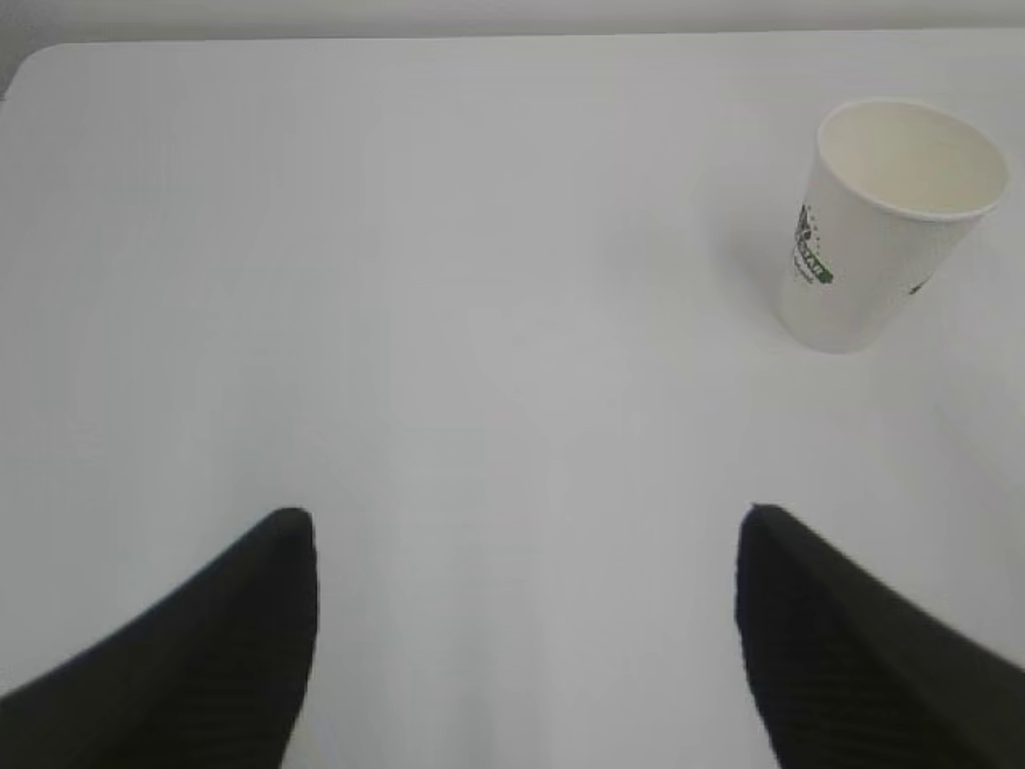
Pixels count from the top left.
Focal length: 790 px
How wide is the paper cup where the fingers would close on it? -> 3 in.
